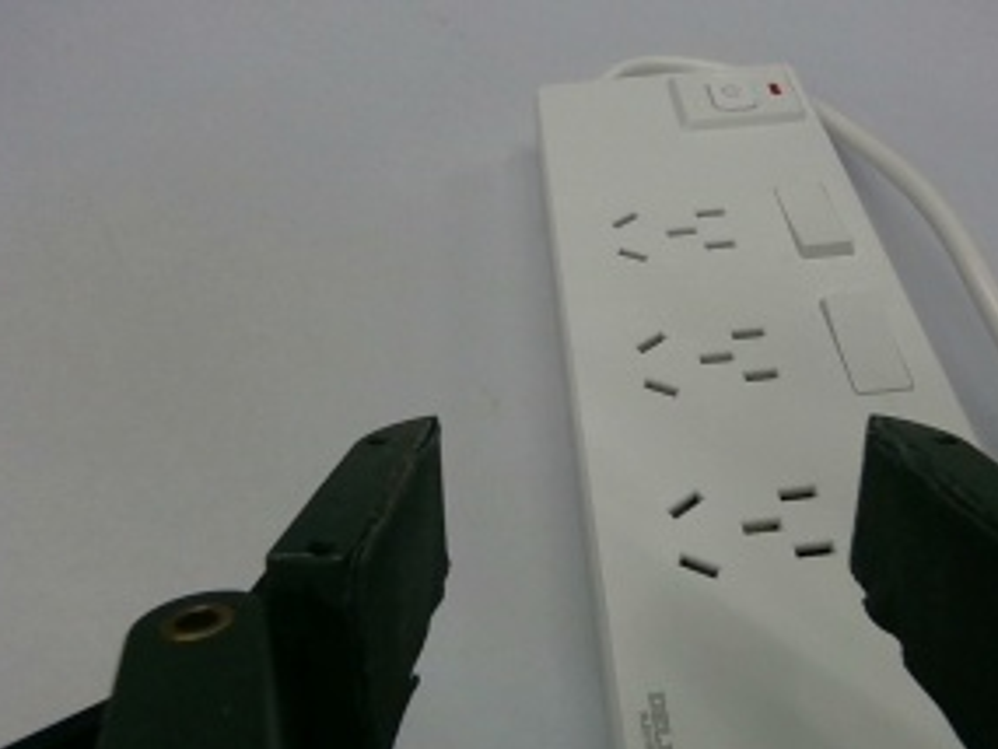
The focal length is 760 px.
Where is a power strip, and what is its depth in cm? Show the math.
Position in the image: (747, 341)
Endpoints: (579, 462), (965, 416)
Size in the image = √((965 − 579)² + (462 − 416)²) = 389 px
Actual size ≈ 8.6 cm
Depth = focal length × actual size / size in the image = 760 × 8.6 / 389 = 16.8 cm
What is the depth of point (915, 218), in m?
0.24
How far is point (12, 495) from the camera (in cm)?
19.2
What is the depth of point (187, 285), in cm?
23.4
